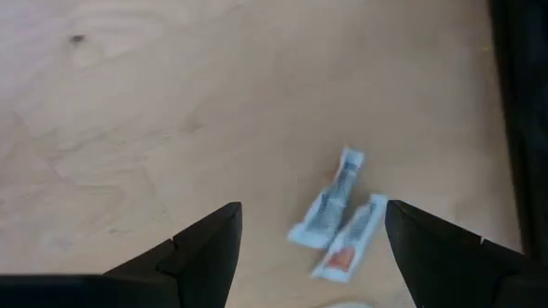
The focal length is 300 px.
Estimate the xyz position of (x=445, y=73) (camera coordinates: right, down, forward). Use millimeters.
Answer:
(91, -43, 157)

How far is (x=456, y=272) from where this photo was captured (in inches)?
2.62

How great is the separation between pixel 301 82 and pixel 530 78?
11.5cm

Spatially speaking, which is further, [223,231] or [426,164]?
[426,164]

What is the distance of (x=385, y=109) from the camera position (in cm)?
16.2

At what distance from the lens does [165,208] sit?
0.17 meters

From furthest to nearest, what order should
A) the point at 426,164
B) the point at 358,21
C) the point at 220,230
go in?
the point at 426,164, the point at 358,21, the point at 220,230

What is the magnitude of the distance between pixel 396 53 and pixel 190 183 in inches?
5.16

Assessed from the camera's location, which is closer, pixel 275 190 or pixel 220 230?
pixel 220 230

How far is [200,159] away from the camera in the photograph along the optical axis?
16.8 centimetres

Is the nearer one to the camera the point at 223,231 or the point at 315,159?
the point at 223,231

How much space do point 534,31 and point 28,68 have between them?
9.71 inches

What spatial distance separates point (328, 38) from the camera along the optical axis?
0.15m

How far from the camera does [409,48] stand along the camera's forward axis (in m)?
0.15

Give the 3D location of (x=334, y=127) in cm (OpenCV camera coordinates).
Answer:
(3.3, -1.5, 16.4)

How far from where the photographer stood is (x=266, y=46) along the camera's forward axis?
153 mm

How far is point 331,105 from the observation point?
0.16 metres

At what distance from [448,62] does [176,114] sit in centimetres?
14.6

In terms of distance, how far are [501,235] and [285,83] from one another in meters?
0.17

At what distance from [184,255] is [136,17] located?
130mm

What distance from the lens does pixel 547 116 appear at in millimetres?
147

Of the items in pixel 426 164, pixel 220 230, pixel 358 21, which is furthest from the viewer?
pixel 426 164

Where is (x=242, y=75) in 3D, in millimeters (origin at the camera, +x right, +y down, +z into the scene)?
(-16, -40, 156)
